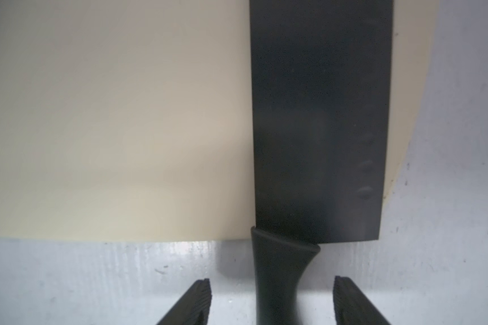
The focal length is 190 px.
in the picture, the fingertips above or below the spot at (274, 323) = Above.
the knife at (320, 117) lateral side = Right.
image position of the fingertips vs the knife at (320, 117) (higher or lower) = Lower.
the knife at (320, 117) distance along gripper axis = 3.2 cm.
